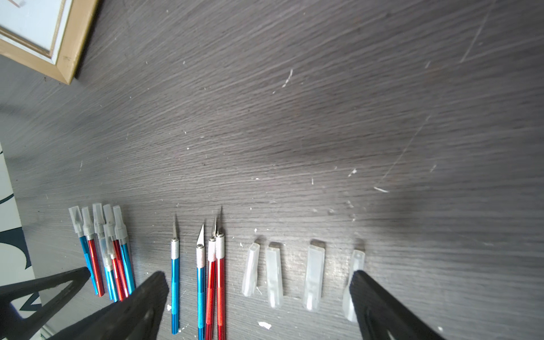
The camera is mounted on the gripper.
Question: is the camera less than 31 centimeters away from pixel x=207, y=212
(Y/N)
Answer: Y.

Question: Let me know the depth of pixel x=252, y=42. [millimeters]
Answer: 140 millimeters.

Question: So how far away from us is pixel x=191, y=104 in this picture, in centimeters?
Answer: 17.5 centimeters.

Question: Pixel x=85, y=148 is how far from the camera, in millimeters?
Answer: 286 millimeters.

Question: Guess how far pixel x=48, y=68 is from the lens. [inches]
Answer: 9.2 inches.

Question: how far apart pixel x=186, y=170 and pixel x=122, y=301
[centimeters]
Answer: 13.7 centimeters.

